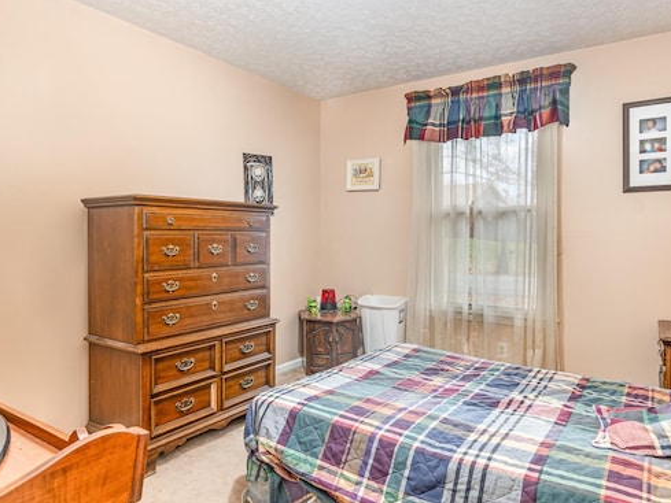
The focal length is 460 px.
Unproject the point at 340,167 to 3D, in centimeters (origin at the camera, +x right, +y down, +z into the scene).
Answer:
(5, -81, 440)

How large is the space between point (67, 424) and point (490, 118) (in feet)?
11.5

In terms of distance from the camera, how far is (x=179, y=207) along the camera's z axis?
2.50 metres

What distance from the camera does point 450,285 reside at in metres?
3.72

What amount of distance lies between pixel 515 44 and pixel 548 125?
0.62 meters

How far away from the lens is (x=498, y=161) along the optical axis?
3.52 m

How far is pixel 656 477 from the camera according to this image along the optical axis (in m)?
1.38

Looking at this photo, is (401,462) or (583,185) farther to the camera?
(583,185)

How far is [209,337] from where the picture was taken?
262cm

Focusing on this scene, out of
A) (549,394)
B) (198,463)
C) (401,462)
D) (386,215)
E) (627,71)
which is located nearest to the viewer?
(401,462)

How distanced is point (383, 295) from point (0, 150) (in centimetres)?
299

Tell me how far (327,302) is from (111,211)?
2.03m

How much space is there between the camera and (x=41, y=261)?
2.45 meters

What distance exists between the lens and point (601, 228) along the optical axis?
10.6 feet

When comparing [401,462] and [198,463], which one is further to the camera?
[198,463]

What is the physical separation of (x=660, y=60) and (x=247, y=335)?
3.24 metres

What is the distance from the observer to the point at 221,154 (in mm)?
3476

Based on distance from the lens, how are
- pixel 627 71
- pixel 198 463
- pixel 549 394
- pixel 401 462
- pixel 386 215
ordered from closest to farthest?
pixel 401 462 → pixel 549 394 → pixel 198 463 → pixel 627 71 → pixel 386 215

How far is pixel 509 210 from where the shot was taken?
349 centimetres

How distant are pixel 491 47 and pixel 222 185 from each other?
219cm

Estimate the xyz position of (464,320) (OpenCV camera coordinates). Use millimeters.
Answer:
(1030, 548, 3668)

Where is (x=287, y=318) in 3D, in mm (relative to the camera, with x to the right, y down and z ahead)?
(-441, 614, 4172)

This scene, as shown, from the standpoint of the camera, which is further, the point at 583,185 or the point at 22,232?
the point at 583,185
